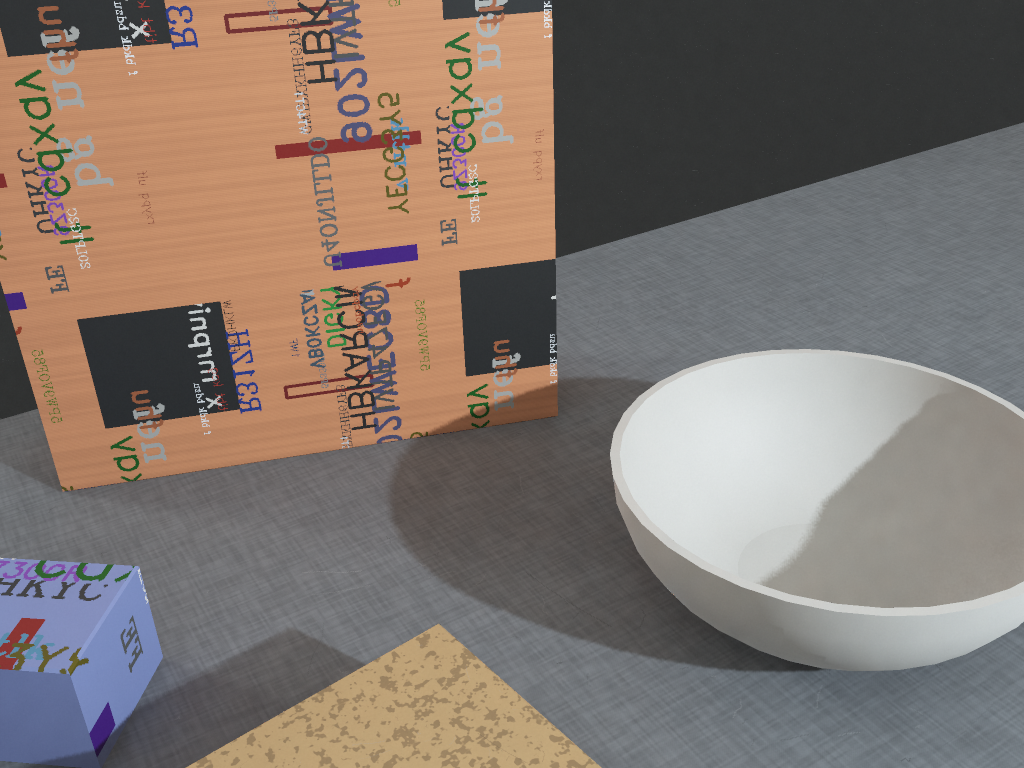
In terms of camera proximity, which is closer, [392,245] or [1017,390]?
[392,245]

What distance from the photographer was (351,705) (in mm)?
277

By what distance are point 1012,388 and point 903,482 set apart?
112 millimetres

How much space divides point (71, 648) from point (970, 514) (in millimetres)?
276

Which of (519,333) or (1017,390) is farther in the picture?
(1017,390)

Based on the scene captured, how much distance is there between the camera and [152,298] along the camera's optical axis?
0.386 meters

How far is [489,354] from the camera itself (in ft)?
1.404

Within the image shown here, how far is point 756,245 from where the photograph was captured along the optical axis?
59.2cm

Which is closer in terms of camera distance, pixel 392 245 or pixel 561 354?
pixel 392 245

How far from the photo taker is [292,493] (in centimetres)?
41.0

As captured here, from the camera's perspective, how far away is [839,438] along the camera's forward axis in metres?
0.391

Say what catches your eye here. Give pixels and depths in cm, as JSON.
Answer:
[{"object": "bowl", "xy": [830, 505], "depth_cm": 38.4}]

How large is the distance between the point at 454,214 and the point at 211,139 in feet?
0.287

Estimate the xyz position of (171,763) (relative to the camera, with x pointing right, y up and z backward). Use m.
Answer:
(-0.094, -0.105, -0.303)

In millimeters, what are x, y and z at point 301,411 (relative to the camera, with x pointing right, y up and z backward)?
(-81, -11, -421)

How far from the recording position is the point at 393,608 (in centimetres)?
35.4

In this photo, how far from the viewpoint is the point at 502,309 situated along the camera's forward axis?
0.419 meters

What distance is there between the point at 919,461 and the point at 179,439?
0.268 metres
